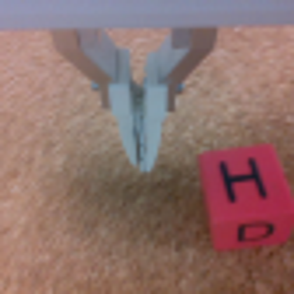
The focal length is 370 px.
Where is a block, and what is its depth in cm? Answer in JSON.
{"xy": [250, 201], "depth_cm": 15.6}
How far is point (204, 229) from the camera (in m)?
0.186
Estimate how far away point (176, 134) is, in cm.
22.2
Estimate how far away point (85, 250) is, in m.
0.190
